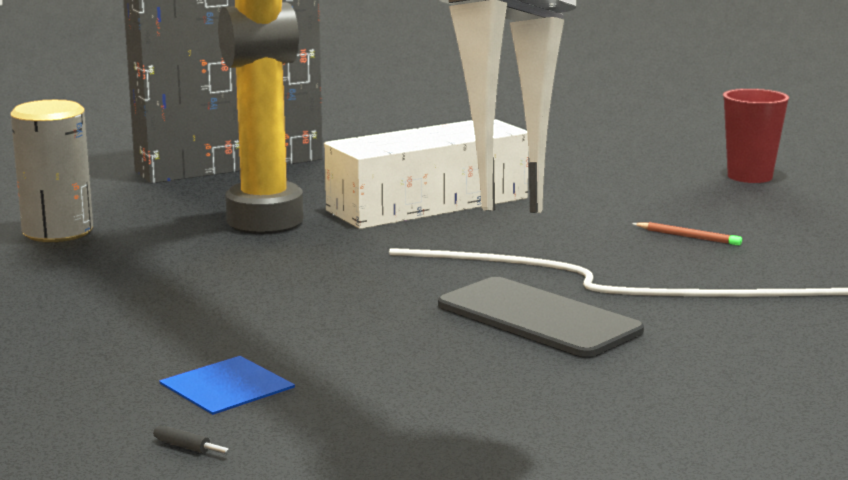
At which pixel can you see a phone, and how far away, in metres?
(542, 316), 1.135 metres

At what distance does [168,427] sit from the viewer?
0.941m

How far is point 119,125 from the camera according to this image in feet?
5.793

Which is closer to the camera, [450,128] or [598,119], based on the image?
[450,128]

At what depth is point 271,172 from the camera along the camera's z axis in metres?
1.355

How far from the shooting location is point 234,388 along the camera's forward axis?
40.13 inches

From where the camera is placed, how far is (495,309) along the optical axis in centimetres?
114.9

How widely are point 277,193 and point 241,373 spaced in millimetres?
351

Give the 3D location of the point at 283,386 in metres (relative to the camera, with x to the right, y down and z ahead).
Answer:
(-0.100, 0.105, 1.023)

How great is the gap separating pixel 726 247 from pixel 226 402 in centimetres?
53.8

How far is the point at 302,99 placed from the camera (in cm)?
158.0

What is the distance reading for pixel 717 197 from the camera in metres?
1.473

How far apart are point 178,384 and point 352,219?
0.393m

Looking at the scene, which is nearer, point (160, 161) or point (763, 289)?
point (763, 289)

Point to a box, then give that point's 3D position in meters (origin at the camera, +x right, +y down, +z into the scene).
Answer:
[420,173], at (-0.003, -0.065, 1.393)

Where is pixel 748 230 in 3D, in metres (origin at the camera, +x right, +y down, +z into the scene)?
(0.310, -0.009, 1.369)

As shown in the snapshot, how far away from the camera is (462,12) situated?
84.2 cm

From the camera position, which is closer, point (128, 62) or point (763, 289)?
point (763, 289)

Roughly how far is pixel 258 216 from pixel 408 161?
6.07 inches
